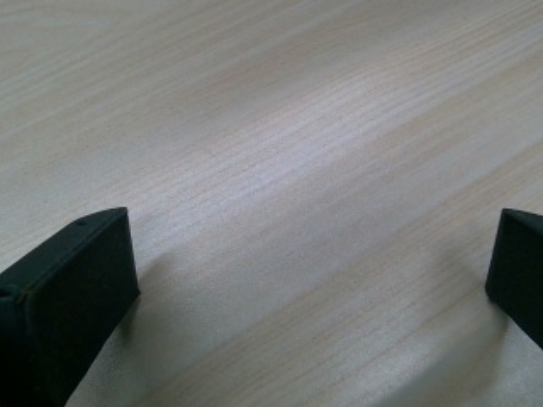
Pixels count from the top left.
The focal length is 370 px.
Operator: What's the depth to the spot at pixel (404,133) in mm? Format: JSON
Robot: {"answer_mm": 122}
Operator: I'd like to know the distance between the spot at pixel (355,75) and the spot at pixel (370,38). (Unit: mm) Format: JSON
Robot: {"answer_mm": 21}
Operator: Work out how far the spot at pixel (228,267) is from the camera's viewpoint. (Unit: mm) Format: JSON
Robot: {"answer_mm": 104}
